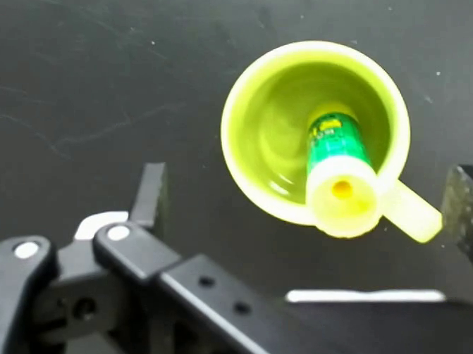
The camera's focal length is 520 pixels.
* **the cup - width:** 8.4 cm.
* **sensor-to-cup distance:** 28.7 cm.
